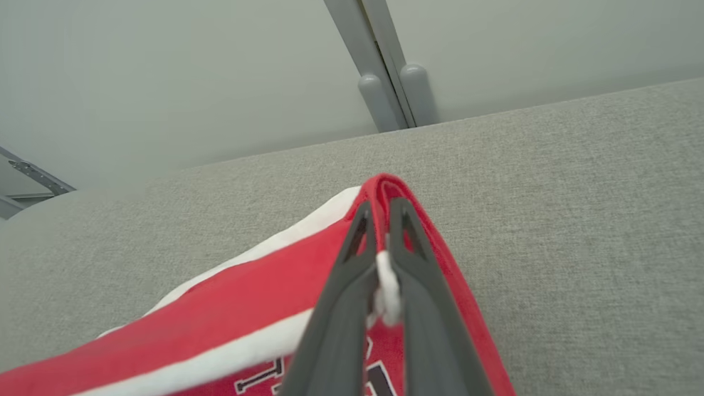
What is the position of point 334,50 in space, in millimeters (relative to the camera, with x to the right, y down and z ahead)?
(-26, -215, 507)

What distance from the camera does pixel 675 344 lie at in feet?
0.429

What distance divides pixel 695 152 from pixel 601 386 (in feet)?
0.448

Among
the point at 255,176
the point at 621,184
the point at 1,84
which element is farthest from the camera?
the point at 1,84

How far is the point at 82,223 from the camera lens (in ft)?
1.100

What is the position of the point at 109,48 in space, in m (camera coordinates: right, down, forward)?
(-0.394, -0.243, 0.573)

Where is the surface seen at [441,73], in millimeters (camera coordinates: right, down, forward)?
(134, -186, 510)

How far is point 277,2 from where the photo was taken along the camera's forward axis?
458mm

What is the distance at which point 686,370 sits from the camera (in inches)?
4.93

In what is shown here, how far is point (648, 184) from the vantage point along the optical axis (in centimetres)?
17.1

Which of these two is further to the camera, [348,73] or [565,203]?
[348,73]

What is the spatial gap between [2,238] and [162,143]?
0.428m

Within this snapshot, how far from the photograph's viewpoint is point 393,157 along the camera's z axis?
248 mm

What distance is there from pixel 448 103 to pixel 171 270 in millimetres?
464

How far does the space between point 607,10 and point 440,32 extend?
200 millimetres

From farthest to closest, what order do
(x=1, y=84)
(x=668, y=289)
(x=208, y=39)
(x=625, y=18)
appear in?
1. (x=1, y=84)
2. (x=208, y=39)
3. (x=625, y=18)
4. (x=668, y=289)

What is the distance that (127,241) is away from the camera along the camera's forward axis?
0.960 feet

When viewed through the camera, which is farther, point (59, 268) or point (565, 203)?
point (59, 268)

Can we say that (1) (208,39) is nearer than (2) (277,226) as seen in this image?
No

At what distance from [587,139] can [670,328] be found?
4.46 inches

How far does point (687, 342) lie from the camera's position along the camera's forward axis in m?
0.130

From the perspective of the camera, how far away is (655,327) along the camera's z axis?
5.35 inches

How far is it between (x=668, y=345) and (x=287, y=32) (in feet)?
1.691
